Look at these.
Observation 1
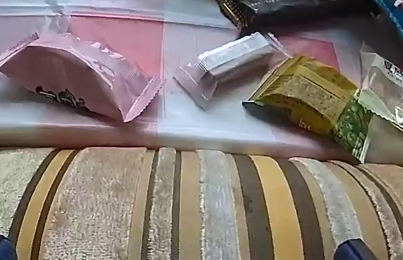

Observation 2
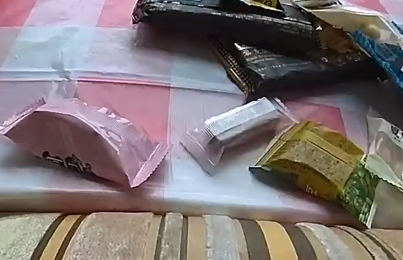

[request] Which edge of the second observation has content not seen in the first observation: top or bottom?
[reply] top
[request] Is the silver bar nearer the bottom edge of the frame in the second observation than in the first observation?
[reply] yes
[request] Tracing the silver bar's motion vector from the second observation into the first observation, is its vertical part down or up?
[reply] up
